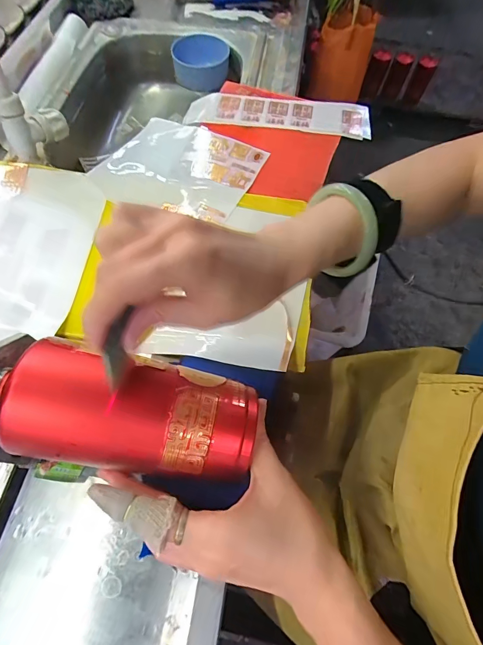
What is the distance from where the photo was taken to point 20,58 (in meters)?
0.60

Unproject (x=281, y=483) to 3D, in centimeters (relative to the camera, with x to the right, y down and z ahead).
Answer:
(2.8, 11.4, 24.1)

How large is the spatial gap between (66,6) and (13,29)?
12.7cm

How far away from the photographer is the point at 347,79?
3.318 ft

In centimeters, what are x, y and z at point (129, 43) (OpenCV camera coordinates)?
(-22.4, -55.7, 68.2)

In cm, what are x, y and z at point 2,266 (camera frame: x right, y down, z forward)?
(-30.0, -7.1, 42.9)

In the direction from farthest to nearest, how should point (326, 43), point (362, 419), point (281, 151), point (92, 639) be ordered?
point (326, 43)
point (281, 151)
point (362, 419)
point (92, 639)

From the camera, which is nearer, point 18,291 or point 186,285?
point 186,285

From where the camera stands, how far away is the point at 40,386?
232 mm

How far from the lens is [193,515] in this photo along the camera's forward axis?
0.21 metres

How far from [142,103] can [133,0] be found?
210 millimetres

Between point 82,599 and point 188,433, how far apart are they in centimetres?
18.9

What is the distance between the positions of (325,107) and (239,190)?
246 millimetres

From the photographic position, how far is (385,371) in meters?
0.47

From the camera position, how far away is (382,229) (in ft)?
0.88

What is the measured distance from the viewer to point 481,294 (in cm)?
113.6

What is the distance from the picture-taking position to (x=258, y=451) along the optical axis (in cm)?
25.2

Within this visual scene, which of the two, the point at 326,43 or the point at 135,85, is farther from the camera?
the point at 326,43

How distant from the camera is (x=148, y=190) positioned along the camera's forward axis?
469 mm

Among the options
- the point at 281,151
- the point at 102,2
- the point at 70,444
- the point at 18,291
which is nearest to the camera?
the point at 70,444

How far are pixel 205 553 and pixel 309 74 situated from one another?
4.055 feet

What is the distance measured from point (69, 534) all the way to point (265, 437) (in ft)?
0.66

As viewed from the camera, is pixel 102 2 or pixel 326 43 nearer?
pixel 102 2
